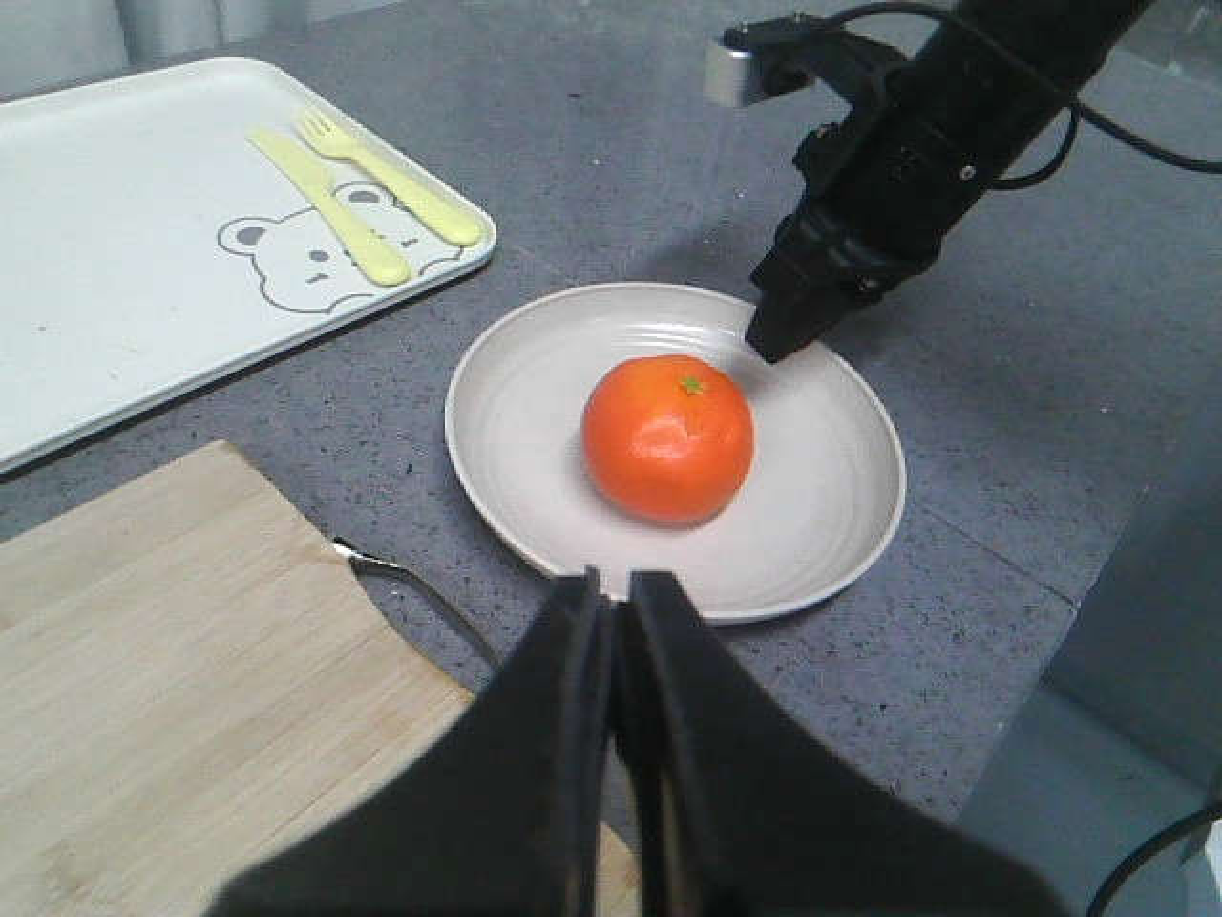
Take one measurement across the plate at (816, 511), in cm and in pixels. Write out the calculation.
Actual size: about 19.7 cm
Edges: (450, 392), (904, 504)
Size in pixels = sqrt((904 - 450)^2 + (504 - 392)^2) = 468 px
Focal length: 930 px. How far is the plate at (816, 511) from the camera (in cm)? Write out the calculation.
Distance from the camera = focal length * actual size / size in pixels = 930 * 19.7 / 468 = 39.1 cm
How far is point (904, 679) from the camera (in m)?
0.358
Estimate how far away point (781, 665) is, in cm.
35.6
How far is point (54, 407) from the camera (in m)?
0.392
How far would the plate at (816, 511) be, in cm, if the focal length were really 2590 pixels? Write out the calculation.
Distance from the camera = focal length * actual size / size in pixels = 2590 * 19.7 / 468 = 109.0 cm
